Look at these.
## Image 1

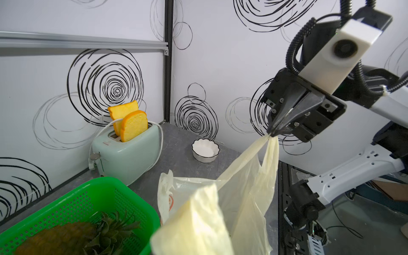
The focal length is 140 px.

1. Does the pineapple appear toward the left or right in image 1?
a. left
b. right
a. left
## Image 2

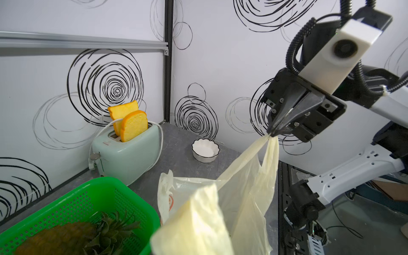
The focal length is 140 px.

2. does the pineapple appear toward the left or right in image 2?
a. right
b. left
b. left
